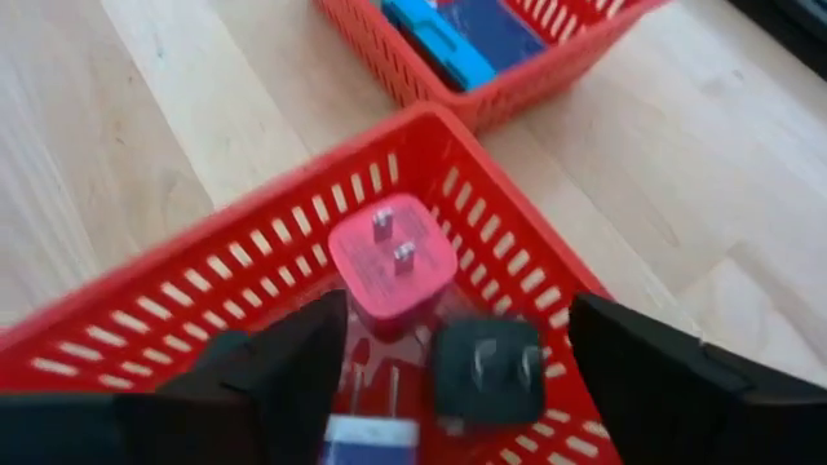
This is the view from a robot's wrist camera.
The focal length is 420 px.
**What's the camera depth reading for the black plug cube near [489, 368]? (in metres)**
0.117

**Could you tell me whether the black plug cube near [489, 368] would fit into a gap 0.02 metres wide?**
Nope.

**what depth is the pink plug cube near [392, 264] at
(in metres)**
0.127

